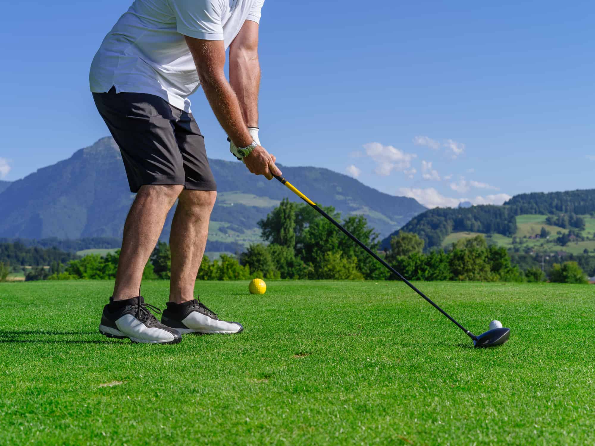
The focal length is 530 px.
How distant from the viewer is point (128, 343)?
339 cm

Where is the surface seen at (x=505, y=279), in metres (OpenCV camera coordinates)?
(30.42, 8.30, 77.25)

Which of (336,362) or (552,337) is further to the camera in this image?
(552,337)

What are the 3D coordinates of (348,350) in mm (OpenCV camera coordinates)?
(297, 739, 3053)

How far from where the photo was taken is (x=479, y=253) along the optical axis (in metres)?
78.7

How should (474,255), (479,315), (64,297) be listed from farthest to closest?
(474,255)
(64,297)
(479,315)

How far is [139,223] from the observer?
11.4 ft

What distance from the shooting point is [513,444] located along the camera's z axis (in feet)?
5.28

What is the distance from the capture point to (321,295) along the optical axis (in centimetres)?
740

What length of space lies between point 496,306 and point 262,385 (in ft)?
13.3

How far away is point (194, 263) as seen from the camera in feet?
13.4

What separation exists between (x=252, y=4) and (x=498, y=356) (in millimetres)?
3054

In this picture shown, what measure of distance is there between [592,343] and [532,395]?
162cm

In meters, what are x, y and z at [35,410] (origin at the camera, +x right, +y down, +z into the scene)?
(-0.97, 0.69, 1.95)

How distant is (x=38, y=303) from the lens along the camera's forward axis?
6.19 m

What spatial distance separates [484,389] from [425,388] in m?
0.24

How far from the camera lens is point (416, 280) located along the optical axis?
12984 millimetres

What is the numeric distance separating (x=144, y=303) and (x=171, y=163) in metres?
0.97

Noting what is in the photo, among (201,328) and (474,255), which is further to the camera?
(474,255)

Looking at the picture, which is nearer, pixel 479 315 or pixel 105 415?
pixel 105 415

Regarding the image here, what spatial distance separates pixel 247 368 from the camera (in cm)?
259

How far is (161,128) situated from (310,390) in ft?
7.11

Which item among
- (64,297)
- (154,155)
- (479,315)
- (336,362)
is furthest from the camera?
(64,297)
